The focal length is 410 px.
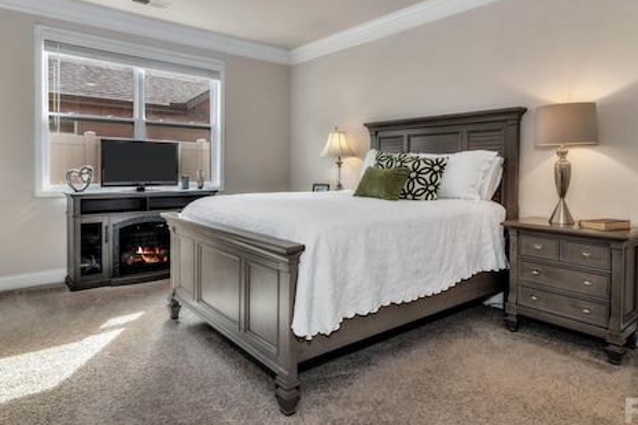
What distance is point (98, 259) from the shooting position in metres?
3.97

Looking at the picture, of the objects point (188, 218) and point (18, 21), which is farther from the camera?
point (18, 21)

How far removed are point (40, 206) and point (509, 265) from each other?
4.12 meters

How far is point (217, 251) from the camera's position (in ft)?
8.20

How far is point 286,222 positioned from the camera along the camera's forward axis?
2100mm

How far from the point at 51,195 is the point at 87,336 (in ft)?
5.84

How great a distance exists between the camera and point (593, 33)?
2732mm

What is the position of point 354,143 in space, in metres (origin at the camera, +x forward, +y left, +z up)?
(4.63, -0.41, 0.80)

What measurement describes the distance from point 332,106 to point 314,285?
3.35 m

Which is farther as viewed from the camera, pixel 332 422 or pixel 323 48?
pixel 323 48

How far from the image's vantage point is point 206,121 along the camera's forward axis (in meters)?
4.98

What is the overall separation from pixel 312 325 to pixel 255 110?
3848 millimetres

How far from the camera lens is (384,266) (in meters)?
2.27

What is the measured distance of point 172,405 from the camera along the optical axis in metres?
2.05

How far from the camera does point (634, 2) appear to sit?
2.54m

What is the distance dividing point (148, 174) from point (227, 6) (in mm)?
1902

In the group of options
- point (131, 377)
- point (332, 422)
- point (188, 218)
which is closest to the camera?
point (332, 422)

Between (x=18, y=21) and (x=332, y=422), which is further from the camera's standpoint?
(x=18, y=21)

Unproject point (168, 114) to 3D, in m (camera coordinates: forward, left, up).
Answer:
(4.70, 1.74, 1.14)

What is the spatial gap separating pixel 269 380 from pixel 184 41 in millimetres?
3850

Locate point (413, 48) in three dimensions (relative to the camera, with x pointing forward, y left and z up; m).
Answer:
(3.91, -0.93, 1.62)

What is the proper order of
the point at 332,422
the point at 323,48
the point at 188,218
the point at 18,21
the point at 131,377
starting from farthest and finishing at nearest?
1. the point at 323,48
2. the point at 18,21
3. the point at 188,218
4. the point at 131,377
5. the point at 332,422

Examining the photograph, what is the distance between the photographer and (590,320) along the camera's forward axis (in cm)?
251
